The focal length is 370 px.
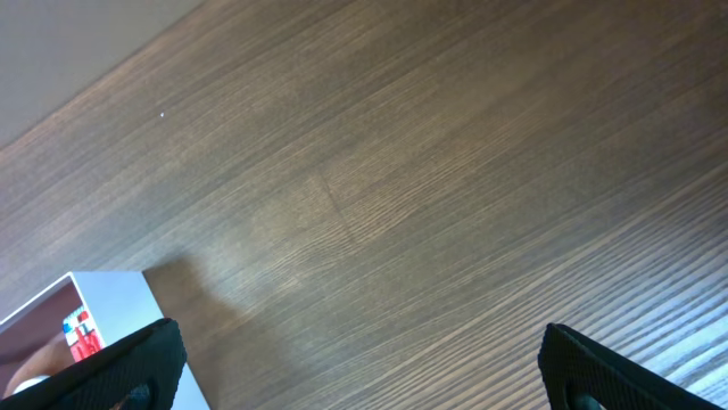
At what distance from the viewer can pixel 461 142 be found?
395 mm

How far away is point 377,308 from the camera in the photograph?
0.38 metres

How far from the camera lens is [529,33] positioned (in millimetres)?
404

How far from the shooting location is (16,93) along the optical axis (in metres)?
0.46

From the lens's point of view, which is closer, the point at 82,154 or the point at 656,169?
the point at 656,169

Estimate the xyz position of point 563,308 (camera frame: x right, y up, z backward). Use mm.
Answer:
(194, -100, -351)

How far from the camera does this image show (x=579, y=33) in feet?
1.29

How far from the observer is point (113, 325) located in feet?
1.13

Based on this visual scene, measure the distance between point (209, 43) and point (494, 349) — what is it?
489mm

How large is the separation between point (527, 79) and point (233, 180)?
34.8 centimetres

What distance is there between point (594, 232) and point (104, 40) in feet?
1.99

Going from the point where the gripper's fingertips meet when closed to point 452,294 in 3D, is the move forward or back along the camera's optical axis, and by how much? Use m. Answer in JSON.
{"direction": "forward", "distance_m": 0.275}

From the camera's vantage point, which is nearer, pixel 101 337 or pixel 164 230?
pixel 101 337

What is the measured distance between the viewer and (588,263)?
354 mm

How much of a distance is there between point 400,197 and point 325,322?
0.504ft

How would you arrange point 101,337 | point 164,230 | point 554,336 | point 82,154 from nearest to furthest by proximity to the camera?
point 554,336
point 101,337
point 164,230
point 82,154

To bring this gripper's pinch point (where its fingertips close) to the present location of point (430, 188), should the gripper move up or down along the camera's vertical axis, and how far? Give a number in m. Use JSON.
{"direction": "up", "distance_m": 0.051}

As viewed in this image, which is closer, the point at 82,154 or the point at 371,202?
the point at 371,202

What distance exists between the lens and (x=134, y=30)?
0.47 m

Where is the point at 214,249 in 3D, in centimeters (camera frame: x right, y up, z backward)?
(-16.7, -5.3, -42.1)

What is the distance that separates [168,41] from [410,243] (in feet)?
1.35

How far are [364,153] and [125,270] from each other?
0.32 m

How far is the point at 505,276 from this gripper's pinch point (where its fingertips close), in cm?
30.7

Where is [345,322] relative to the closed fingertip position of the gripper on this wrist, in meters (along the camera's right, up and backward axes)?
(-0.016, -0.088, -0.287)

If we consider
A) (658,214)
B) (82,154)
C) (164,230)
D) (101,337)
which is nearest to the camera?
(101,337)

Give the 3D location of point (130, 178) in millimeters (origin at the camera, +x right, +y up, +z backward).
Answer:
(-288, 32, -458)

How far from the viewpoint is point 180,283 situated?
42.1 centimetres
